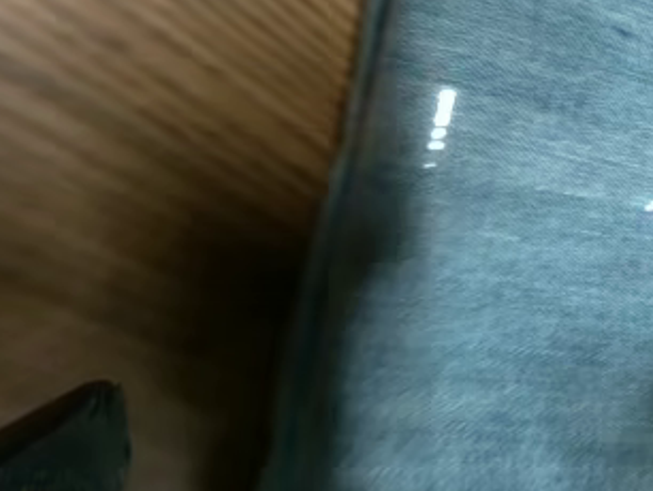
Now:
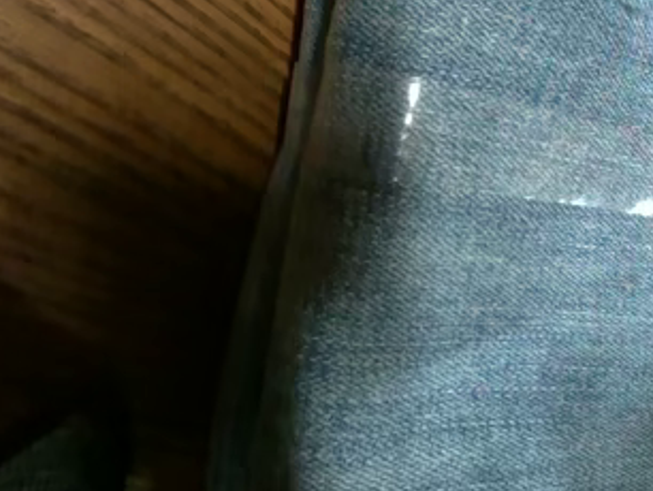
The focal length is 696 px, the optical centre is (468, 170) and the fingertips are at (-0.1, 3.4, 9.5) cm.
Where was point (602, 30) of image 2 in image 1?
[600, 51]
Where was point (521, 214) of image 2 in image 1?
[532, 201]
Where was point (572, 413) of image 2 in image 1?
[578, 376]
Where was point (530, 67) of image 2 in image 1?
[538, 80]
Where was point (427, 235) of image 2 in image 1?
[452, 213]
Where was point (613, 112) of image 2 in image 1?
[612, 119]
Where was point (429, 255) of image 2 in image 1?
[453, 229]
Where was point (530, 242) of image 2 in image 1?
[539, 226]
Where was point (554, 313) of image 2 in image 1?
[561, 289]
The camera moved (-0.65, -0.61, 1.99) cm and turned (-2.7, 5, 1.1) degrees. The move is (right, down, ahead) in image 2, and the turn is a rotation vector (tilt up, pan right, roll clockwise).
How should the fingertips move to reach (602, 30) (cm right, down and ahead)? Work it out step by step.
In image 1: (600, 51)
Lens distortion: small
Without the rotation = (600, 51) rotated by (2.7, -5, -1.1) degrees = (536, 17)
Disparity in x = 536 - 602 = -66 px
Pixels from centre = 536 - 468 = 68 px
Depth = (focal length * move right - pixels from centre * move ahead) / disparity = (696 * (-0.65) - 68 * 1.99) / (-66) = (-452.4 - 135.32) / (-66) = -587.72 / (-66) = 8.9 cm
Right of the camera = (x - centre x) * depth / focal length = (602 - 468) * 8.9 / 696 = 1.7 cm
Down from the camera = (y - centre y) * depth / focal length = (30 - 170) * 8.9 / 696 = -1.8 cm
From the fingertips = (right, down, depth) - fingertips = (1.7, -1.8, 8.9) - (-0.1, 3.4, 9.5) = (1.8, -5.2, -0.6) cm
If I closed now, would that point be between the fingertips? no
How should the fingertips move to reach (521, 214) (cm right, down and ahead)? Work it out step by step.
In image 1: (532, 201)
Lens distortion: small
Without the rotation = (532, 201) rotated by (2.7, -5, -1.1) degrees = (471, 167)
Disparity in x = 471 - 521 = -50 px
Pixels from centre = 471 - 468 = 3 px
Depth = (focal length * move right - pixels from centre * move ahead) / disparity = (696 * (-0.65) - 3 * 1.99) / (-50) = (-452.4 - 5.97) / (-50) = -458.37 / (-50) = 9.2 cm
Right of the camera = (x - centre x) * depth / focal length = (521 - 468) * 9.2 / 696 = 0.7 cm
Down from the camera = (y - centre y) * depth / focal length = (214 - 170) * 9.2 / 696 = 0.6 cm
From the fingertips = (right, down, depth) - fingertips = (0.7, 0.6, 9.2) - (-0.1, 3.4, 9.5) = (0.8, -2.8, -0.3) cm
If I closed now, would that point be between the fingertips? no
